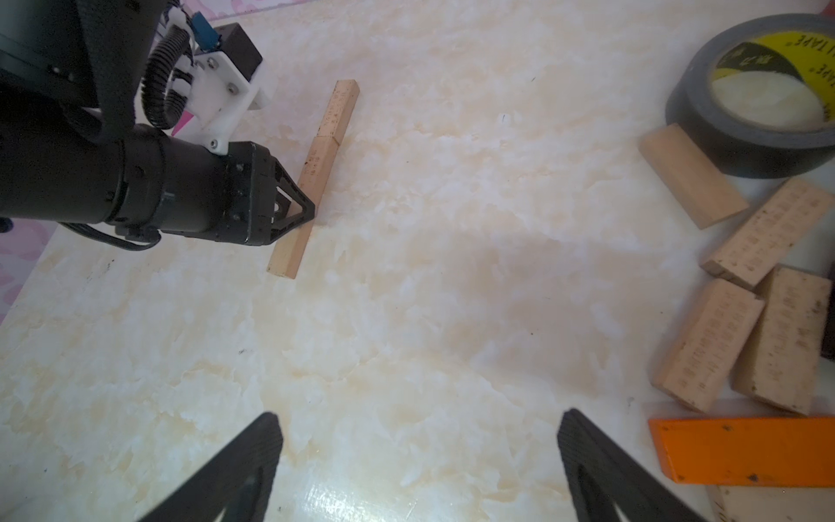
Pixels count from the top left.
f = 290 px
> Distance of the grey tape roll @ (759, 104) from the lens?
223 millimetres
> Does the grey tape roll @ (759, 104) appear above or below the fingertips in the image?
Above
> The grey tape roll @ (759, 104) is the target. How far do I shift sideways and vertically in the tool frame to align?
Right by 262 millimetres, up by 89 millimetres
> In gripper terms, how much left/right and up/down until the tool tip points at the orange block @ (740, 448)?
Right by 178 millimetres, down by 68 millimetres
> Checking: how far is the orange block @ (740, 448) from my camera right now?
159 millimetres
